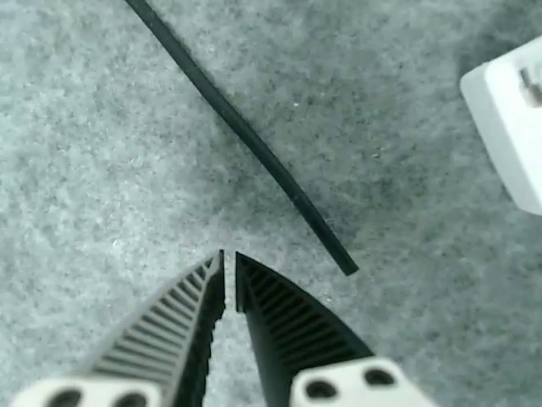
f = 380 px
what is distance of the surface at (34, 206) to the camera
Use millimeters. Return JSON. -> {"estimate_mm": 143}
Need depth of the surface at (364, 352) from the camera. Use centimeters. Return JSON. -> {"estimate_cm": 8.5}
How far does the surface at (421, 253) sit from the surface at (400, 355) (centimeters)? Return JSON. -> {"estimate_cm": 4.1}
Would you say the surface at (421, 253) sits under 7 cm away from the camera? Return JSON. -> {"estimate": false}
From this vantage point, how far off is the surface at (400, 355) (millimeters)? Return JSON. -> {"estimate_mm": 144}
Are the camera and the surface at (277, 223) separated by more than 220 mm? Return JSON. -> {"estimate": false}
